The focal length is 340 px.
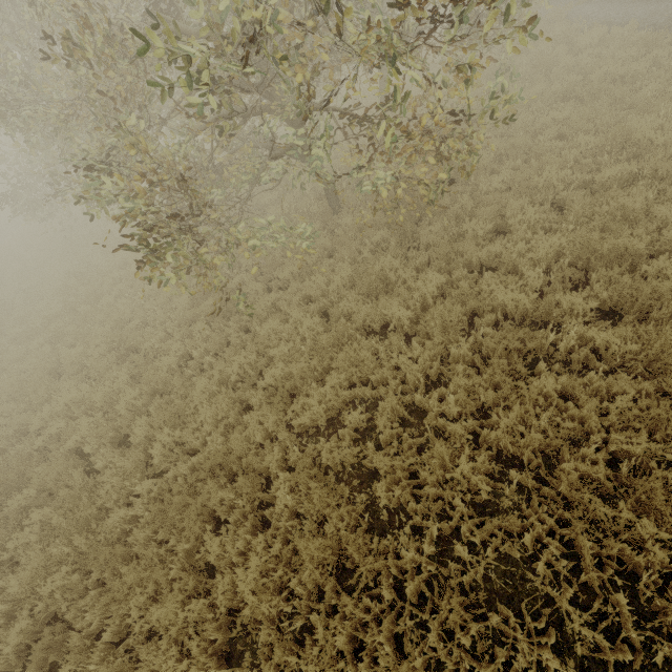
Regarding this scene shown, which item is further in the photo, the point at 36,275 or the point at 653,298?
the point at 36,275

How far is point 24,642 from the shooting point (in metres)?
4.79

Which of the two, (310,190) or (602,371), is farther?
(310,190)

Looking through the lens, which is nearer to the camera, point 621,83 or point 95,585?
point 95,585

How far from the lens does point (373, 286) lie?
6.84 metres

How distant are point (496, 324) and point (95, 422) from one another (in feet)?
27.6

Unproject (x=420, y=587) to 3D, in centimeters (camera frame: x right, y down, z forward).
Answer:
(96, 284, 380)

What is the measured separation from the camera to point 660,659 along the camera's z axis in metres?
2.79

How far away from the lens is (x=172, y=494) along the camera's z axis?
211 inches

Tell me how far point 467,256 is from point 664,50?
8.64 metres

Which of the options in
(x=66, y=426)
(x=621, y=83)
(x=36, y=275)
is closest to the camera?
(x=66, y=426)

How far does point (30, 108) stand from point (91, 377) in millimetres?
6368

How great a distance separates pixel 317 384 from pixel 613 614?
180 inches

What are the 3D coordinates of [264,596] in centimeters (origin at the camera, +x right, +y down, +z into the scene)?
(-86, 314, 404)

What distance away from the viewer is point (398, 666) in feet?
10.6

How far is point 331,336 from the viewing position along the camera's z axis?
6078 millimetres

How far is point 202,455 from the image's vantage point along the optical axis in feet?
18.6

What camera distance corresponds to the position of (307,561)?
3977 mm

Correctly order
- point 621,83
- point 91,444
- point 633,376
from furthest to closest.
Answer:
point 621,83 > point 91,444 > point 633,376

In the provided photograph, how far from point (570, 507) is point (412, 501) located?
1765mm

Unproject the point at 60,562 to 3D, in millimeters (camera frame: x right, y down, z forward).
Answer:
(-4483, 3680, 5465)

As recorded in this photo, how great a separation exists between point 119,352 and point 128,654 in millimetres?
6731

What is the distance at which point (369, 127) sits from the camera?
5809 millimetres
